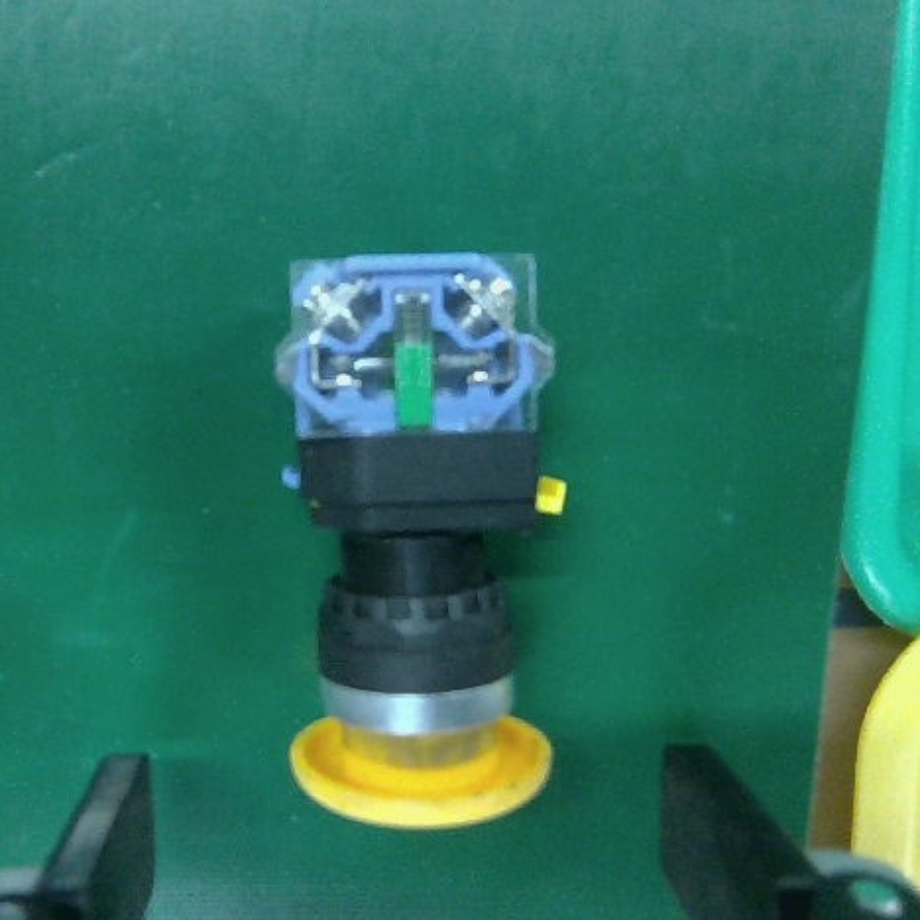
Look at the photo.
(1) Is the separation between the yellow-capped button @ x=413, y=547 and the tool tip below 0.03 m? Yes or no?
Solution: No
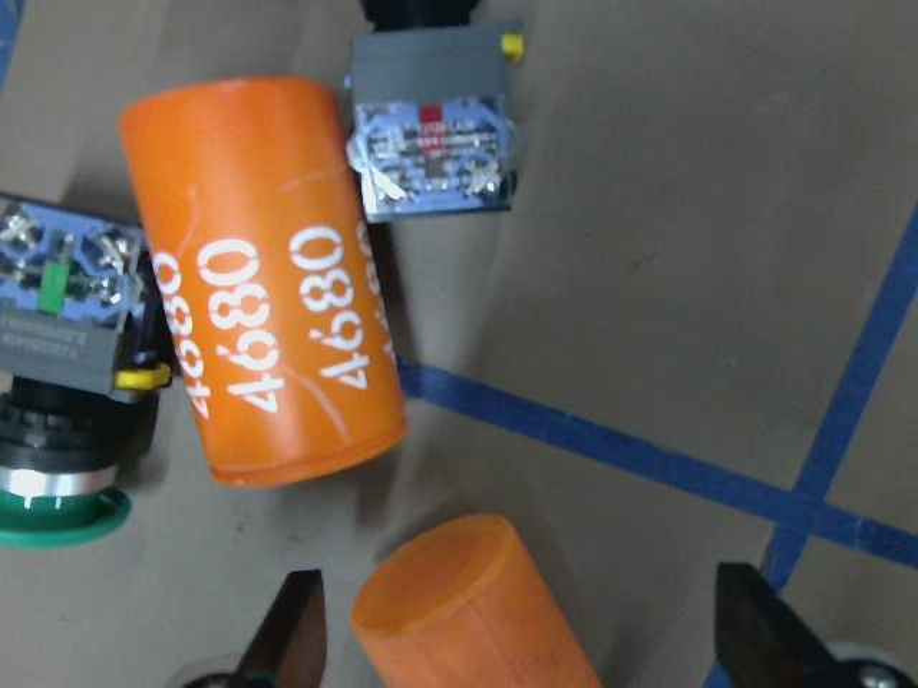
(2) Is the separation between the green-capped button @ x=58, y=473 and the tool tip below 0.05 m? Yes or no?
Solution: No
